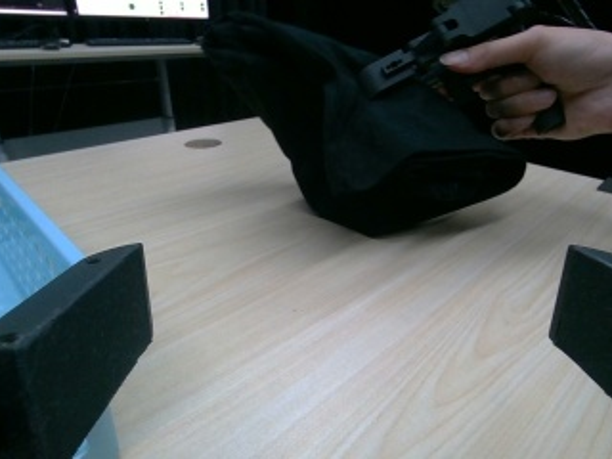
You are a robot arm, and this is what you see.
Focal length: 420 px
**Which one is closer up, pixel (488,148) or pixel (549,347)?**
Pixel (549,347)

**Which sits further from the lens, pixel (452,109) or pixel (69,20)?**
Pixel (69,20)

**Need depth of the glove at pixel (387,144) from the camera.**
28.5 cm

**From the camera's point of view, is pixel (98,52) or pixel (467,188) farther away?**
Pixel (98,52)

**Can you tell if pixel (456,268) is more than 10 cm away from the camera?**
Yes

